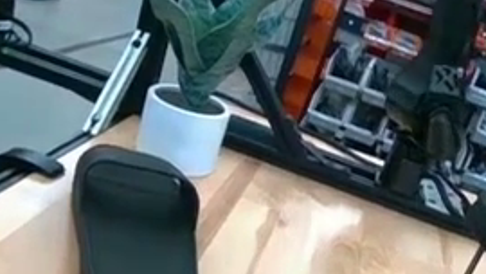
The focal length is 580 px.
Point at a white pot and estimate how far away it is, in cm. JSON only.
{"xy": [179, 132], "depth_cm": 61.6}
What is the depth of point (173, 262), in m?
0.437
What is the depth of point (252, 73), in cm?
70.7
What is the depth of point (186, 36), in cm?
58.0
